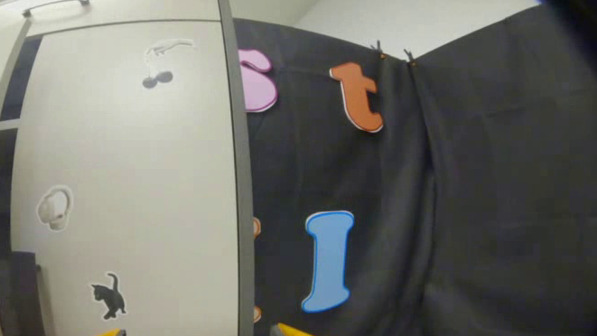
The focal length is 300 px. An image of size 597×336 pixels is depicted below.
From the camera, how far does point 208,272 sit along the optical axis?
272mm

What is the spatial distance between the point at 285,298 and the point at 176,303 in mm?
524

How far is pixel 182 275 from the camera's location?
25.9 centimetres

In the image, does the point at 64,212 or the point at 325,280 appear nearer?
the point at 64,212

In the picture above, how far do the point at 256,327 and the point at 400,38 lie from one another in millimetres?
1512

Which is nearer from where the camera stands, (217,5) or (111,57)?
(111,57)

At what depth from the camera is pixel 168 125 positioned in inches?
11.62

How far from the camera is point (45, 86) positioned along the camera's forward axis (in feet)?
0.800

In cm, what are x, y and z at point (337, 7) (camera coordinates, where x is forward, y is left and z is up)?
(175.0, -38.6, 125.4)

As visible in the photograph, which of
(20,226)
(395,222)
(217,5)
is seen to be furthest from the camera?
(395,222)

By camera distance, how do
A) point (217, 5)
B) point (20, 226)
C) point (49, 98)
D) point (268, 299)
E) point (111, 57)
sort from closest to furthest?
point (20, 226)
point (49, 98)
point (111, 57)
point (217, 5)
point (268, 299)

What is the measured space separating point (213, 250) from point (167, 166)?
114 millimetres

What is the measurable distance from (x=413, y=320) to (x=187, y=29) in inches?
45.55

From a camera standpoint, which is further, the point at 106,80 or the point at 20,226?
the point at 106,80

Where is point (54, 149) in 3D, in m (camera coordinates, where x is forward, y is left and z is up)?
(0.232, 0.257, 0.035)

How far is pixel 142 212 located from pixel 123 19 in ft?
1.054

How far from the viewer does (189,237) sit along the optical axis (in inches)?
10.73

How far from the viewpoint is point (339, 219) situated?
808mm

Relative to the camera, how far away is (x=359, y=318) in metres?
0.798

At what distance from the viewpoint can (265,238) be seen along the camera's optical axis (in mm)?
707

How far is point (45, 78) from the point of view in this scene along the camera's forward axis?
0.246 meters

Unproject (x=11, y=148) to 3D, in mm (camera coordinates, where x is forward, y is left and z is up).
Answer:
(208, 314, 43)

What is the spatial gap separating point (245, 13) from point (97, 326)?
8.115ft
